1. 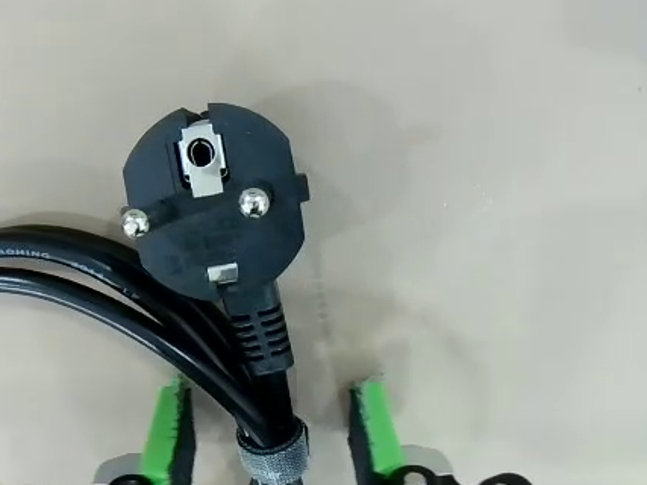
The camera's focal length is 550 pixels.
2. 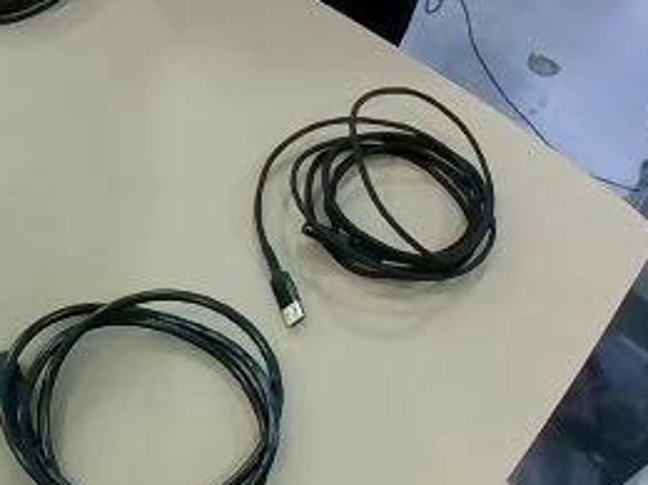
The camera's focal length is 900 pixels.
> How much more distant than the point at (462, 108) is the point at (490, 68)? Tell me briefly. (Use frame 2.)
It's 144.6 cm farther away.
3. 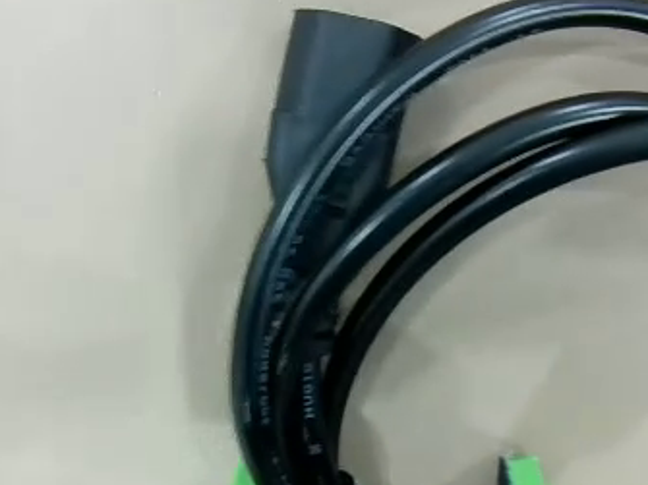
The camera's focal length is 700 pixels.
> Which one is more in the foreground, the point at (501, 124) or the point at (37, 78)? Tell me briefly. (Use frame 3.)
The point at (501, 124), I think.
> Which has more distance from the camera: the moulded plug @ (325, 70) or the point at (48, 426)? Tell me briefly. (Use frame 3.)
The point at (48, 426) is the more distant one.
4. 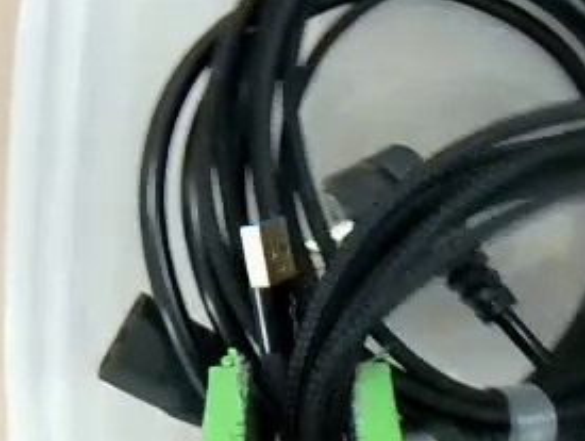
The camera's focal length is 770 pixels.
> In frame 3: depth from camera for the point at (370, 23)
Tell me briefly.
Approximately 11.6 cm.
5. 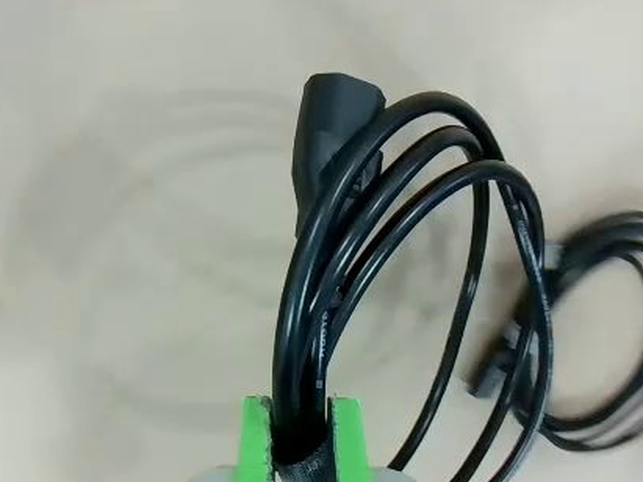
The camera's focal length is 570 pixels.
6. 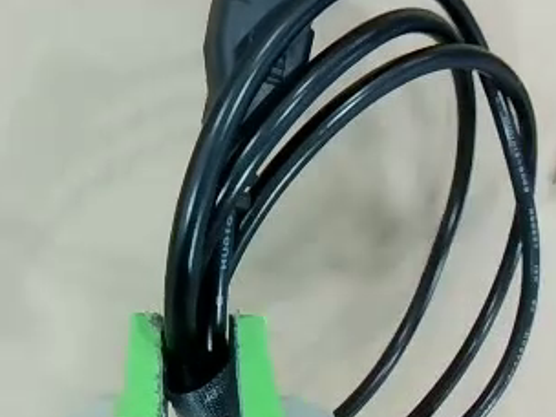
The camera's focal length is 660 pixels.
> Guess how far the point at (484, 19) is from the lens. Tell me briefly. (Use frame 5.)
That's 24.0 cm.
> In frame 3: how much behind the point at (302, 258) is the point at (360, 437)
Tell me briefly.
Around 2.9 cm deeper.
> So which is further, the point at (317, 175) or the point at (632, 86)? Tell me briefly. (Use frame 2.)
The point at (632, 86).
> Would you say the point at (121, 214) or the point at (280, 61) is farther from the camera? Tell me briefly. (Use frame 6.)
The point at (121, 214) is further.
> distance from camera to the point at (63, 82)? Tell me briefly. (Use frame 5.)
20.6 cm from the camera.
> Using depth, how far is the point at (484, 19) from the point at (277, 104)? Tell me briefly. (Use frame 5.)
roughly 10.4 cm
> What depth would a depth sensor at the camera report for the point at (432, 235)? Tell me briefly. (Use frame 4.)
Maybe 13.5 cm.
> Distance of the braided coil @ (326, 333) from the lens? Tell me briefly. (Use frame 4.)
That's 13.9 cm.
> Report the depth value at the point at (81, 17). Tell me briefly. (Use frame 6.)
The camera is 21.5 cm from the point at (81, 17).
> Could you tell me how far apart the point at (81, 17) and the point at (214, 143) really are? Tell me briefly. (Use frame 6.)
~11.2 cm
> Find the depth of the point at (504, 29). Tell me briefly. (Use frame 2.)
About 224.6 cm.
